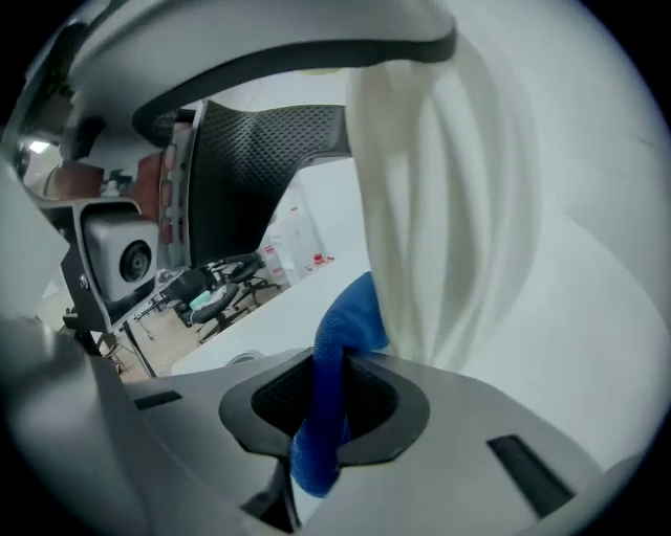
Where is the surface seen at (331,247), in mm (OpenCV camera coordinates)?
(-8, -164, 1356)

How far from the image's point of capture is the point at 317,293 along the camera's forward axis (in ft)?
0.852

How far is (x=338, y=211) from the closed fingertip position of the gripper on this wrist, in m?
1.093

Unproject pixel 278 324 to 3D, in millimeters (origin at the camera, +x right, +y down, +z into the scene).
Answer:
(-79, 84, 217)

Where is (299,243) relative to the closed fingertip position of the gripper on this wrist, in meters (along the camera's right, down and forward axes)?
(-0.281, -0.254, 1.235)

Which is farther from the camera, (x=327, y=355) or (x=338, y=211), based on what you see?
(x=338, y=211)

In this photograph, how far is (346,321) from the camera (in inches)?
3.87

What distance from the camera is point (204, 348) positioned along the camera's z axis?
198 mm

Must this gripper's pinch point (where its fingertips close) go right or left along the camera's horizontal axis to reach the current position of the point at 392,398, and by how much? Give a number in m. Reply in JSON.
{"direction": "right", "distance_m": 0.033}

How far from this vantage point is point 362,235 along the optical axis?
1030 millimetres

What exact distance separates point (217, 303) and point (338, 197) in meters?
1.317

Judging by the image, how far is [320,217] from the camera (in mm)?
1286

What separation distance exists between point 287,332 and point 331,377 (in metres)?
0.126

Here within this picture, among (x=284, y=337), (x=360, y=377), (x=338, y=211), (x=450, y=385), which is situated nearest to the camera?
(x=450, y=385)

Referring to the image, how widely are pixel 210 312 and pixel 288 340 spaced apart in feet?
4.570

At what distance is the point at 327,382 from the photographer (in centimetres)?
8.9

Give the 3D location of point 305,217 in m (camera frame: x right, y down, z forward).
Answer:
(-0.244, -0.446, 1.379)

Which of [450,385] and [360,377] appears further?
[360,377]

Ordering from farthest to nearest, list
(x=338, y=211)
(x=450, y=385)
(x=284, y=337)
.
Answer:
(x=338, y=211), (x=284, y=337), (x=450, y=385)

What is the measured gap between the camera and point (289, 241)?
1.288 metres

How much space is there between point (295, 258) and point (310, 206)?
0.466 metres

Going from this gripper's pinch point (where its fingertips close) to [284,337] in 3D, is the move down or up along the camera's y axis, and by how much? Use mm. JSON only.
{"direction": "down", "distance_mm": 40}

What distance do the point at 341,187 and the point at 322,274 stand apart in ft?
2.822

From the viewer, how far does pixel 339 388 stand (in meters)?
0.088

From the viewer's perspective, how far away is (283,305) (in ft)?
0.837

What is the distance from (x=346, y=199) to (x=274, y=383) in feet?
3.473

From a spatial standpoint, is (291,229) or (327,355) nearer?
(327,355)
